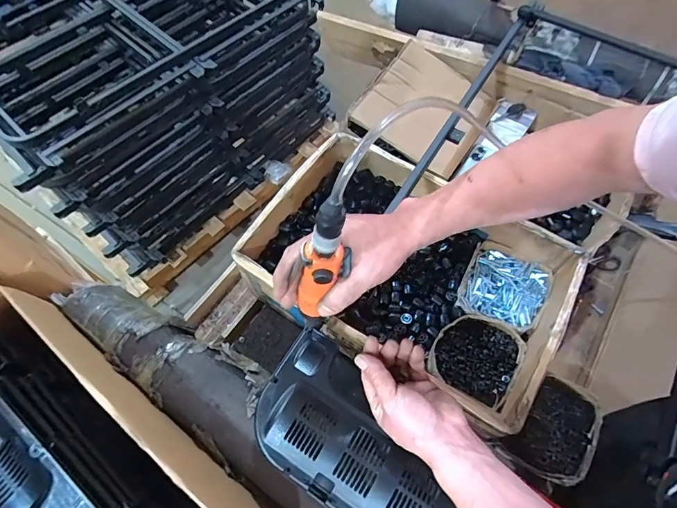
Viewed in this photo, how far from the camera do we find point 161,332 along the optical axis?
2.027ft

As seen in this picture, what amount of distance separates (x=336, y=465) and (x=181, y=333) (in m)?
0.323

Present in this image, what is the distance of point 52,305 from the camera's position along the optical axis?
2.011ft

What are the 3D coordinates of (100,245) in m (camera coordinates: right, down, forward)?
(-0.915, -0.033, 1.512)

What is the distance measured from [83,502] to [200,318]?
1.514 ft

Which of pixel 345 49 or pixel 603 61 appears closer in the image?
pixel 603 61

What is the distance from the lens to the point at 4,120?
3.464 feet

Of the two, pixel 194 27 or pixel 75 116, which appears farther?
pixel 194 27

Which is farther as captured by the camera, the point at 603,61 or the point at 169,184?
the point at 169,184

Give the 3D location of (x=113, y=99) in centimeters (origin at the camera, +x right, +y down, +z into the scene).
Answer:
(-62.4, -42.8, 109.2)

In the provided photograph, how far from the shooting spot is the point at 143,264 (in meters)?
1.484

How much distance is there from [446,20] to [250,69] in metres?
0.729

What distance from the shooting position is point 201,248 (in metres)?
1.583

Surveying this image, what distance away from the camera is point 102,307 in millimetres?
620

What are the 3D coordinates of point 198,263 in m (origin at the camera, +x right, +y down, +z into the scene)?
(-0.575, 0.038, 1.613)

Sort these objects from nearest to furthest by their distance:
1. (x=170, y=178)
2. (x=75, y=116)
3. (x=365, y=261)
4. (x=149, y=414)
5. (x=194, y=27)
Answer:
(x=365, y=261) < (x=149, y=414) < (x=75, y=116) < (x=170, y=178) < (x=194, y=27)

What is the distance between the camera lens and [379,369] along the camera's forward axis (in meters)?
0.464

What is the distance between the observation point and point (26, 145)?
103.2 cm

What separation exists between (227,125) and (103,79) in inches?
23.23

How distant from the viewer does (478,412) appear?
556 millimetres

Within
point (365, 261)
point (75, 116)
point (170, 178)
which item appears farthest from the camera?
point (170, 178)

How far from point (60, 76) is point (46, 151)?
0.599 m

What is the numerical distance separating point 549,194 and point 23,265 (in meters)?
0.701
